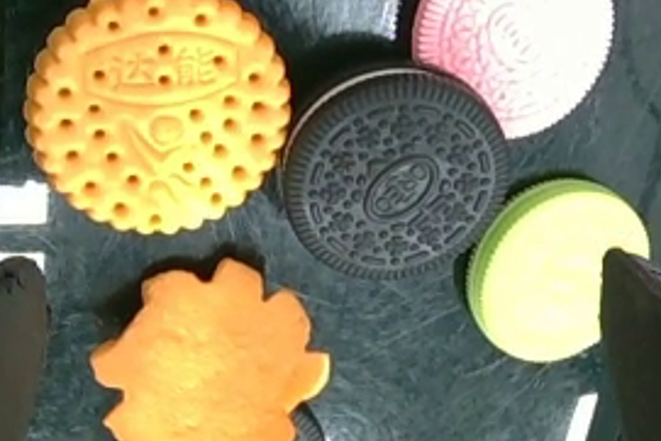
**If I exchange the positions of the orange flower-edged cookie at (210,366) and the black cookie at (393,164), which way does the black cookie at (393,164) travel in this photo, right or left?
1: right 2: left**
2: left

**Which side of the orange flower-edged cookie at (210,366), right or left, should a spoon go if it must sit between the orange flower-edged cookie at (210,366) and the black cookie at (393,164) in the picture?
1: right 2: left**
1: right

